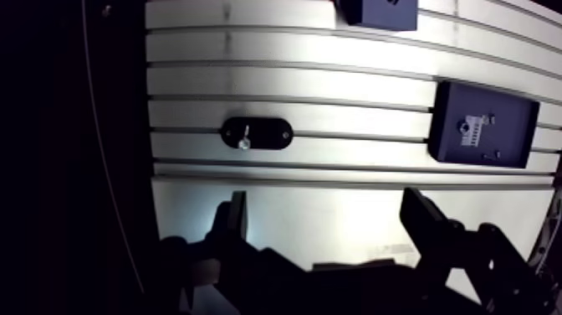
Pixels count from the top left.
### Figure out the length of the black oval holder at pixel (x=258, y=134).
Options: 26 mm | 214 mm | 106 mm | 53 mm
106 mm

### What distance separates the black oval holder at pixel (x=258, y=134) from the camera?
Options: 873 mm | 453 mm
453 mm

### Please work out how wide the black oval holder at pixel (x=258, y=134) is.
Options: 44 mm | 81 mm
44 mm

